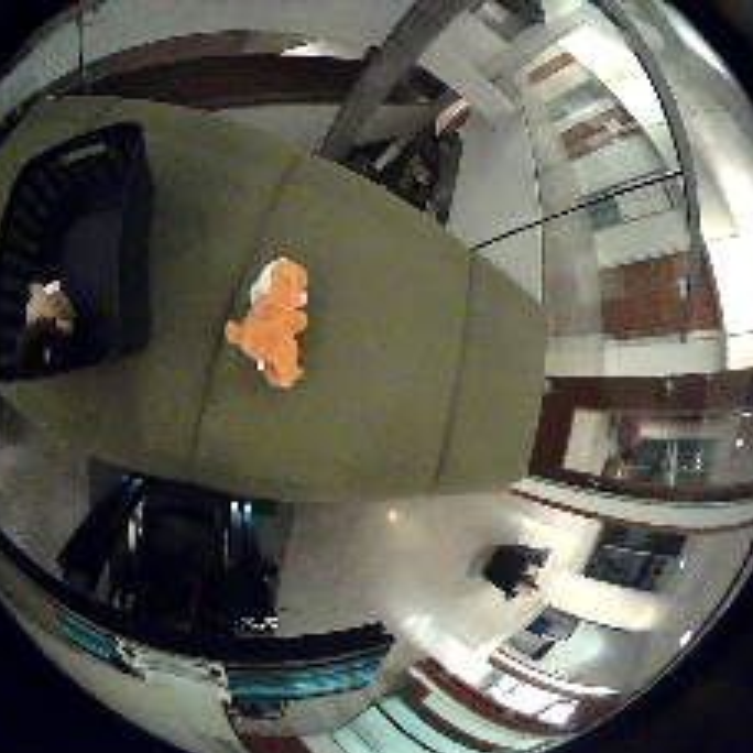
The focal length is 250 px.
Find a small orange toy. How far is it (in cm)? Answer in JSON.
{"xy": [269, 331], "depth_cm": 35.4}
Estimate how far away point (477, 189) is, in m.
3.42
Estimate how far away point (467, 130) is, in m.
4.22
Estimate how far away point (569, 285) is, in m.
1.77
